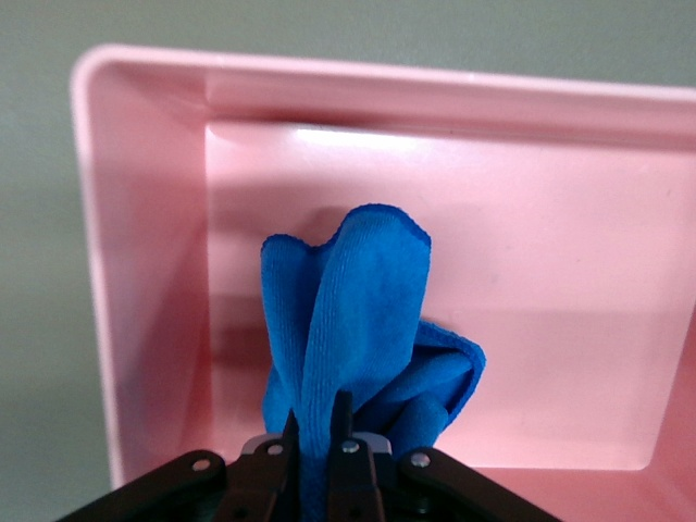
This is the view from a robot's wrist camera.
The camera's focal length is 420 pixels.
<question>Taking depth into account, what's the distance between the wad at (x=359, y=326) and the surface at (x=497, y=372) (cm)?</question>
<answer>About 13.7 centimeters</answer>
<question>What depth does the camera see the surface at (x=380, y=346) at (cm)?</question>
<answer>About 17.8 centimeters</answer>
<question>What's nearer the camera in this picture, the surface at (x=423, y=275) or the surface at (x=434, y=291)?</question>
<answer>The surface at (x=423, y=275)</answer>
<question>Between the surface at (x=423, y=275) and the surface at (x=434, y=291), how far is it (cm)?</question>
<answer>About 6.6 centimeters</answer>
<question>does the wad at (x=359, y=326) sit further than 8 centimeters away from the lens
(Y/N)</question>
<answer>Y</answer>
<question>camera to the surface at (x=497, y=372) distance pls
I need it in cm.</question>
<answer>About 26.0 centimeters</answer>
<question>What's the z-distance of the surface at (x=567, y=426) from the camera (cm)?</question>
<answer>About 27.3 centimeters</answer>
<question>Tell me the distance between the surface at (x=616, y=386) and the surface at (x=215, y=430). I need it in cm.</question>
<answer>About 25.6 centimeters</answer>
